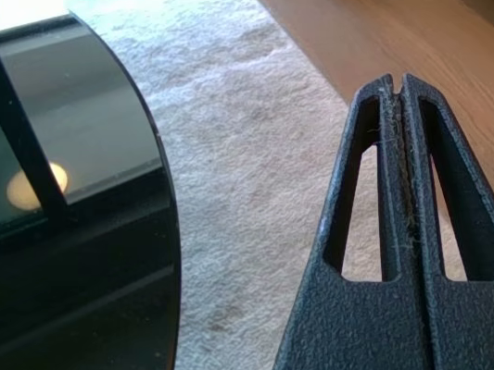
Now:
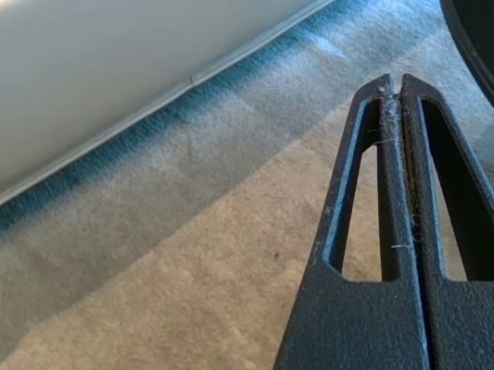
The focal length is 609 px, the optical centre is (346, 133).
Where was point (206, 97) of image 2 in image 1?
hidden
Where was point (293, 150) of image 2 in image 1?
hidden
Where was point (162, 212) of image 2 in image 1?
out of view
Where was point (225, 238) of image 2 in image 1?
hidden
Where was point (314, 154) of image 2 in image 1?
hidden
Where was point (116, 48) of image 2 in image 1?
out of view
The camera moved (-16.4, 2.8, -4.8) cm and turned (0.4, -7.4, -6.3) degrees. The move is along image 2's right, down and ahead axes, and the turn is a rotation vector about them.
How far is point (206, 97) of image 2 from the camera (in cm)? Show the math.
In image 1: hidden, so can't triangulate
Estimated depth ~ 115.4 cm
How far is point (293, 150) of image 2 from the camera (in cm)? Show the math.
In image 1: hidden, so can't triangulate
Estimated depth ~ 107.5 cm
